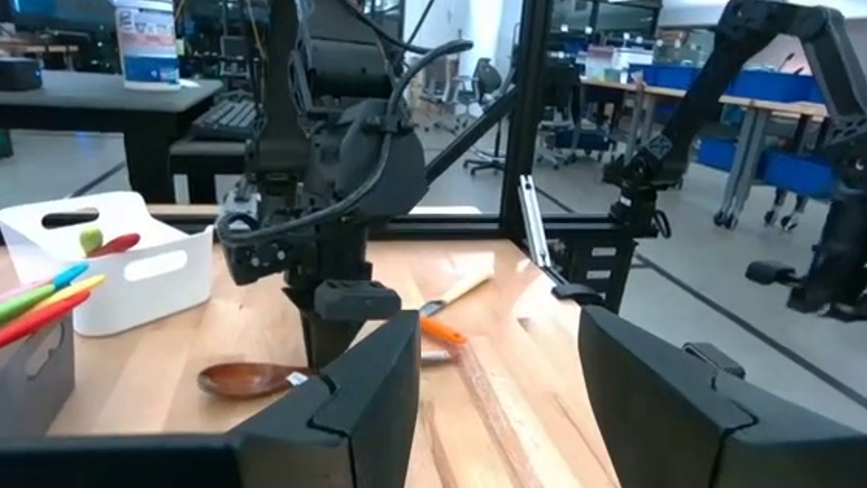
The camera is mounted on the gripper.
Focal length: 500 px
How far forward must the end effector still travel before its fingertips draw level with the wooden spoon @ 234,380?
Options: 16.4 centimetres | 10.9 centimetres | 24.5 centimetres

24.5 centimetres

Horizontally speaking, is the wooden spoon @ 234,380 right of the tool tip?
Options: Yes | No

No

